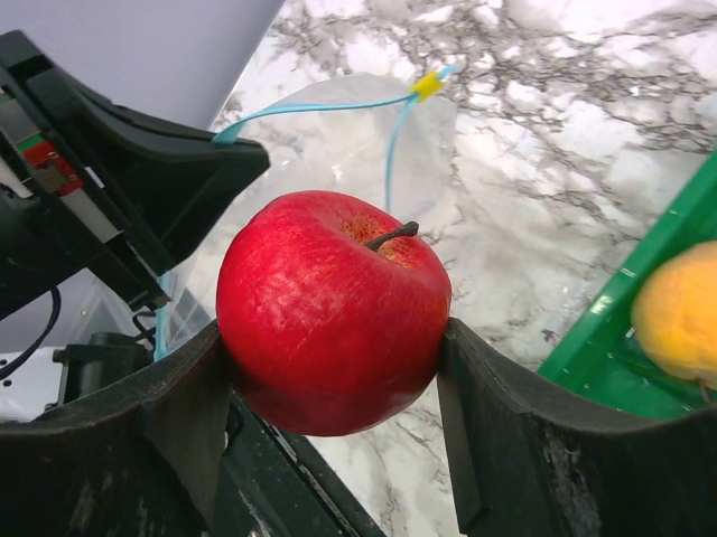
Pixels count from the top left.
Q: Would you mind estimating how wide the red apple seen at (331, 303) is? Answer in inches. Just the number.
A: 2.5
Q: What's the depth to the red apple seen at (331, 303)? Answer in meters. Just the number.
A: 0.107
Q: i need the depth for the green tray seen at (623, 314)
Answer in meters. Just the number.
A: 0.267
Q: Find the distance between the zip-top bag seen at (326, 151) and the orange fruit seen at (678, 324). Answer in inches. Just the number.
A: 14.5
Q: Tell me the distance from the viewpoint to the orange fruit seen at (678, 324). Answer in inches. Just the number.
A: 8.9
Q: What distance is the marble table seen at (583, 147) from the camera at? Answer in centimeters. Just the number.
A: 34.1
